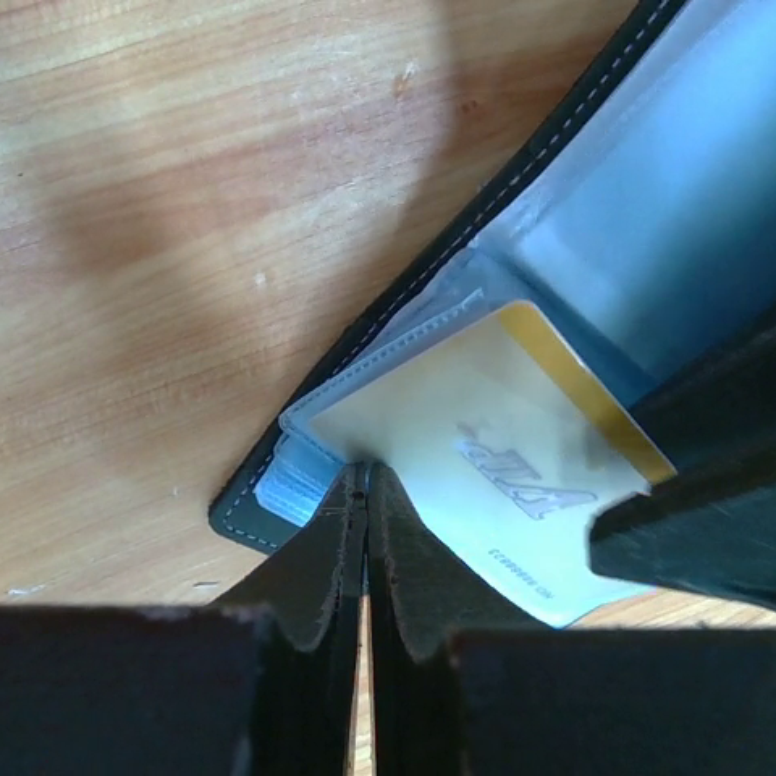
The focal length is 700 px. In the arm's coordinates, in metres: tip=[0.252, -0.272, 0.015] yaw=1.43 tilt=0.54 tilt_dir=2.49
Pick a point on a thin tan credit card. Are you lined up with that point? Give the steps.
Thin tan credit card: pixel (513, 448)
Where the gripper would land: (354, 457)
Error right in the image ≈ 0.023 m
Error up in the image ≈ 0.014 m
Image right, in the arm's axes = (cos(yaw), sin(yaw)) = (cos(1.43), sin(1.43)) = (0.140, 0.990)
Image up, in the arm's axes = (-sin(yaw), cos(yaw)) = (-0.990, 0.140)
Move = error right · image right + error up · image up = 0.023 · (0.140, 0.990) + 0.014 · (-0.990, 0.140) = (-0.011, 0.025) m
New position = tip + move = (0.252, -0.272) + (-0.011, 0.025) = (0.241, -0.247) m
Length of the move = √((-0.011)² + 0.025²) = 0.027 m
Lined up (within 0.02 m)? 0.027 ≥ 0.02, so no
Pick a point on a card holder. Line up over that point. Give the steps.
Card holder: pixel (503, 219)
Where the gripper would land: (354, 457)
Error right in the image ≈ 0.019 m
Error up in the image ≈ 0.056 m
Image right, in the arm's axes = (cos(yaw), sin(yaw)) = (cos(1.43), sin(1.43)) = (0.140, 0.990)
Image up, in the arm's axes = (-sin(yaw), cos(yaw)) = (-0.990, 0.140)
Move = error right · image right + error up · image up = 0.019 · (0.140, 0.990) + 0.056 · (-0.990, 0.140) = (-0.053, 0.027) m
New position = tip + move = (0.252, -0.272) + (-0.053, 0.027) = (0.199, -0.245) m
Length of the move = √((-0.053)² + 0.027²) = 0.059 m
Lined up to begin with (within 0.02 m)? 0.059 ≥ 0.02, so no
